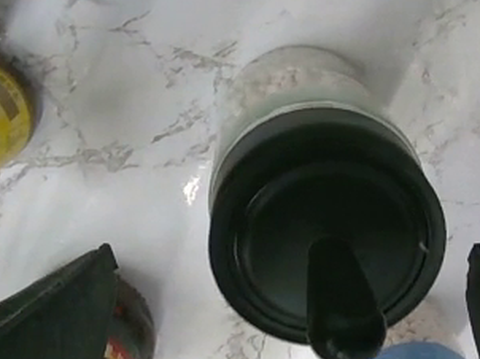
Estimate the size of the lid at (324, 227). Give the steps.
Physical size ≈ 6.4 cm
Opposite edges: (216, 173), (433, 282)
Size in pixels = √((433 - 216)² + (282 - 173)²) = 243 px
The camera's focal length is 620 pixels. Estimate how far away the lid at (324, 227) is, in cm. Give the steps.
Depth = focal length × physical size / size in pixels = 620 × 6.4 / 243 = 16.3 cm
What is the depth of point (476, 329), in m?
0.14
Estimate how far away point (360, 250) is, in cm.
15.8
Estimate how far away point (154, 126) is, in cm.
25.6
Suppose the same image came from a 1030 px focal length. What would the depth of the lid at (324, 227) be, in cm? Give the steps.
Depth = focal length × physical size / size in pixels = 1030 × 6.4 / 243 = 27.1 cm
